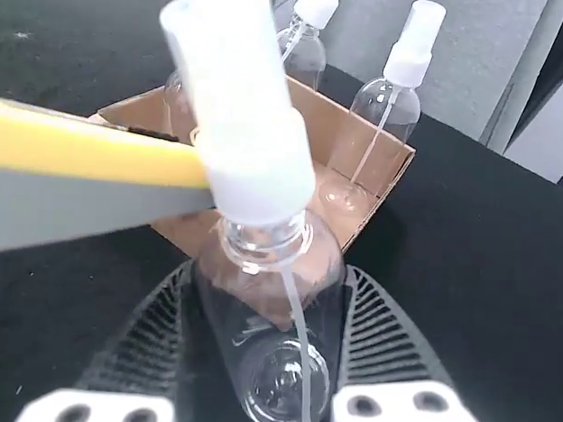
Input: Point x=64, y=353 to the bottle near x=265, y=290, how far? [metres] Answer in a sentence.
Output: The distance from point x=64, y=353 to the bottle near x=265, y=290 is 0.142 meters.
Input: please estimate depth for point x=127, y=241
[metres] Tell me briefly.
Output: Measured from the camera, point x=127, y=241 is 0.239 meters away.
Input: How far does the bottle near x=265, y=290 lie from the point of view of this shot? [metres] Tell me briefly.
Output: The camera depth at the bottle near x=265, y=290 is 0.101 meters.
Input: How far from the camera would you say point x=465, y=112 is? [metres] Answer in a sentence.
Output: The distance from the camera to point x=465, y=112 comes out to 0.652 meters.
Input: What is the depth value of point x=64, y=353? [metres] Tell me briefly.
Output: The photo places point x=64, y=353 at a depth of 0.193 meters.
